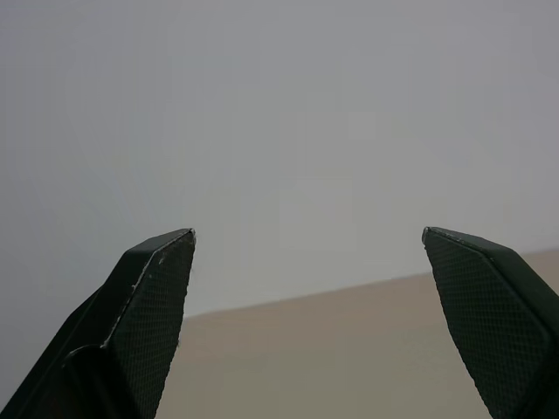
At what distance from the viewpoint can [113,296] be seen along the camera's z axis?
6.4 cm

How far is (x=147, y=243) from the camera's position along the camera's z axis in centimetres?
8.4

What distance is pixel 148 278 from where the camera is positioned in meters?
0.069

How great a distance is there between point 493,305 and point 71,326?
3.22 inches

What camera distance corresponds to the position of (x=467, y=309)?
0.081 metres

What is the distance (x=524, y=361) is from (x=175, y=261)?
0.077 metres

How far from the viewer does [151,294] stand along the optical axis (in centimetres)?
7.0

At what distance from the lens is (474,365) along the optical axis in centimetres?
7.9

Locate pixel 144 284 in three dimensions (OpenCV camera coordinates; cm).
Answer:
(-2.7, 1.4, 6.8)

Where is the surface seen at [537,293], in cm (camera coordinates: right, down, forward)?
(4.8, 1.5, 6.3)

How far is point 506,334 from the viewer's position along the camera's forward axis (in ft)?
0.219

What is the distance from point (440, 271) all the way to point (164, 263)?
7.3 cm

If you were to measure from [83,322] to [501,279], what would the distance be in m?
0.080

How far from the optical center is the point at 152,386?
71 mm

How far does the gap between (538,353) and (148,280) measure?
0.073m

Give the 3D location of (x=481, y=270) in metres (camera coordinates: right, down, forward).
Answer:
(0.043, 0.013, 0.074)

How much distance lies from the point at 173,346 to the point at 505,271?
0.078 metres

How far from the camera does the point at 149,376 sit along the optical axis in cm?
7.0
